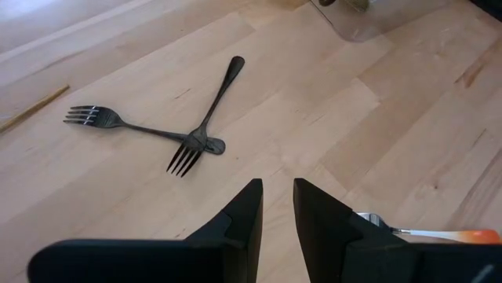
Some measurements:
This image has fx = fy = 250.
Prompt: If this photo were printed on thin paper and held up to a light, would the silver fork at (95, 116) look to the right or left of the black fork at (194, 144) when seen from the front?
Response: left

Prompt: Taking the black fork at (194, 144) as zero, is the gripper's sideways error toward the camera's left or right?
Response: right

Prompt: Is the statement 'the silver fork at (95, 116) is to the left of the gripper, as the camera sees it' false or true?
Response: true

